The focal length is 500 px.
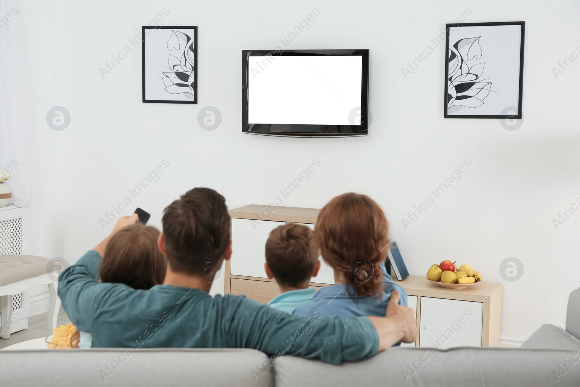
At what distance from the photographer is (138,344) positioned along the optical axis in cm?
119

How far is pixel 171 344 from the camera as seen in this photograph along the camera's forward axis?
1.18 m

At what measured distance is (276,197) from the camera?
143 inches

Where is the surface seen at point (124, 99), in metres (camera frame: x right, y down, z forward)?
(-1.29, -0.73, 3.89)

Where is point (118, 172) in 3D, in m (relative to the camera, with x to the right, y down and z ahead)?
(-1.36, -0.16, 3.96)

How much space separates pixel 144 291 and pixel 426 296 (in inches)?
84.3

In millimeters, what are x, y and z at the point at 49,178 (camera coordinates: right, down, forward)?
(-1898, -115, 3932)

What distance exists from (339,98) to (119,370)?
2634 millimetres

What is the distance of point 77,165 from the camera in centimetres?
406

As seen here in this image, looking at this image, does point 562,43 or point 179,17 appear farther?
point 179,17

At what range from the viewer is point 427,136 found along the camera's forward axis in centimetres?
333

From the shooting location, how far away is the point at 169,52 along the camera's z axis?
375cm

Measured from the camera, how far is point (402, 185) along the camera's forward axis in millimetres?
3400

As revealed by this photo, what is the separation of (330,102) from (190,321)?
2499 millimetres

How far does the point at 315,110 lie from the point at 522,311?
188 centimetres

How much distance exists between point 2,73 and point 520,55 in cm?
342

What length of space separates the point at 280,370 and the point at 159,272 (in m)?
0.51

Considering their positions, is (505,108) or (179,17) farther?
(179,17)

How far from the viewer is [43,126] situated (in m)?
3.86

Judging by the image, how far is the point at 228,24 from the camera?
12.0 feet

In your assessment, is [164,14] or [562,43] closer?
[562,43]
